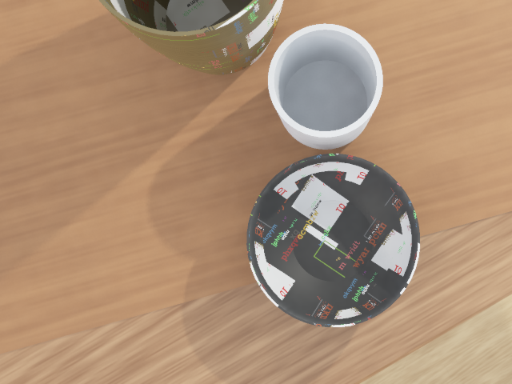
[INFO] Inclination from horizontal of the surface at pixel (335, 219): 0°
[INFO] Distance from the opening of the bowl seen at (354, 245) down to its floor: 3.2 cm
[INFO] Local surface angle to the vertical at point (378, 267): 51°
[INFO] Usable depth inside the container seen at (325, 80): 6.2 cm
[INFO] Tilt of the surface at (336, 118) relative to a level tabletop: 0°
